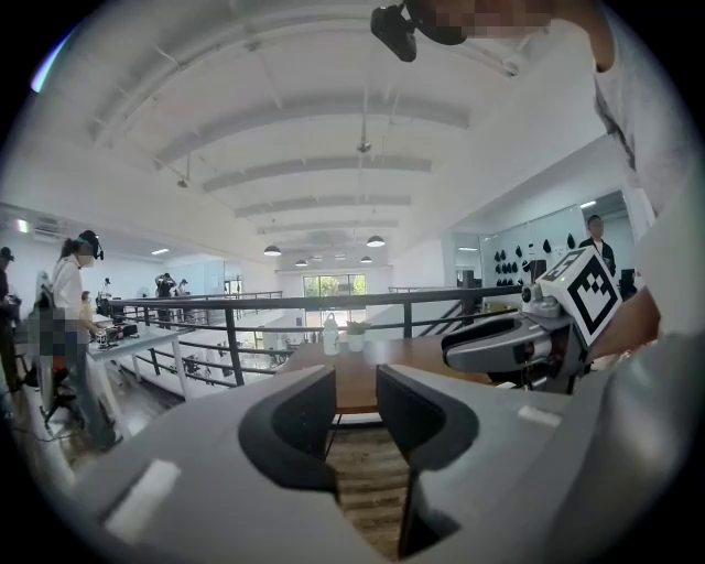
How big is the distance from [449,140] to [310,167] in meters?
2.790

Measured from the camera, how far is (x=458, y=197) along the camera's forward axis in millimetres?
2522

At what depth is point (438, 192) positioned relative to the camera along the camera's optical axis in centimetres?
313.3

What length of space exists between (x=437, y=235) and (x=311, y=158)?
10.864 ft

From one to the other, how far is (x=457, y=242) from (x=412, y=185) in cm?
185.8

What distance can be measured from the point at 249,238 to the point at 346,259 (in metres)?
3.643

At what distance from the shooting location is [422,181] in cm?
352.1

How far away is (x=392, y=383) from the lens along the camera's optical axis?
0.094 meters

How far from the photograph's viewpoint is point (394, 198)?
4304 mm

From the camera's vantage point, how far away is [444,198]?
2976mm

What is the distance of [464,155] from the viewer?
210.0 centimetres

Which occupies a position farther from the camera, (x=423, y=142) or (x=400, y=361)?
(x=423, y=142)

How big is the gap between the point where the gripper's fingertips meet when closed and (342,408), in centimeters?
42.5

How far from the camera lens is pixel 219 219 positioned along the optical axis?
3.720m

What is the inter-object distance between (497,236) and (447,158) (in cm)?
233.2

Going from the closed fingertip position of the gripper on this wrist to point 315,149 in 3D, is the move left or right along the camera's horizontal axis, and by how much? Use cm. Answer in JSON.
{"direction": "left", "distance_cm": 75.6}

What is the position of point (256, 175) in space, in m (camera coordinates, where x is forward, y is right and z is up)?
(3.010, -2.195, 2.422)

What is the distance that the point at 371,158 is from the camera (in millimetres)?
2906

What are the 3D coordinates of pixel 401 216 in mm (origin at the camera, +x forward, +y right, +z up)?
(5071, 1522, 2194)

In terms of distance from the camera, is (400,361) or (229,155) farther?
(229,155)

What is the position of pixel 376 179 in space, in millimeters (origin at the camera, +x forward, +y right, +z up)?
(3524, 509, 2478)

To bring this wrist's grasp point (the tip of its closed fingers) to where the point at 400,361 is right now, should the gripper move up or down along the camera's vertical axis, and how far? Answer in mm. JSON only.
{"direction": "down", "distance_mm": 300}

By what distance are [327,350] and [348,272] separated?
5.625m

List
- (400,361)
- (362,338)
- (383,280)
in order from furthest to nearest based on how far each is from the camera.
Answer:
(383,280) > (362,338) > (400,361)

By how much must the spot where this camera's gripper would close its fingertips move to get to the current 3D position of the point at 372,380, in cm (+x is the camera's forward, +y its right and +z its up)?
(44.6, 5.9, -30.0)

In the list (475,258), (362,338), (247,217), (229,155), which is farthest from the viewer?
(247,217)

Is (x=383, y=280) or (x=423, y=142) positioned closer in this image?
(x=423, y=142)
